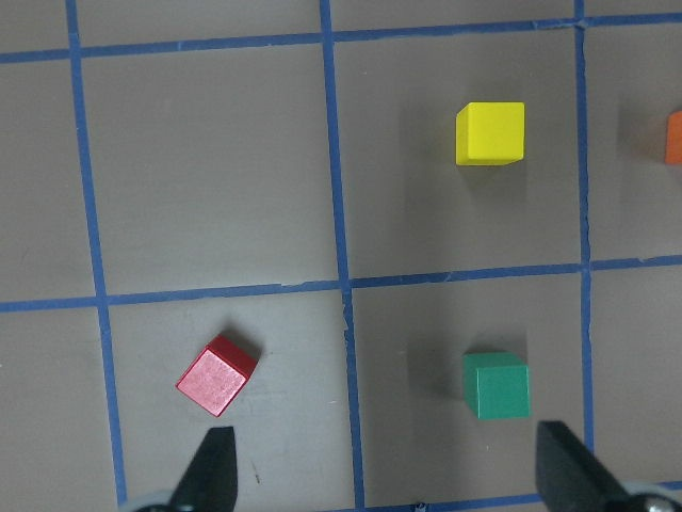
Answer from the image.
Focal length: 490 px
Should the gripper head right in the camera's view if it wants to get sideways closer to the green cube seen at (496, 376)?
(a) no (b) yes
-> b
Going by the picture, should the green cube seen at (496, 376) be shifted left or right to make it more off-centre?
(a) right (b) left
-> a
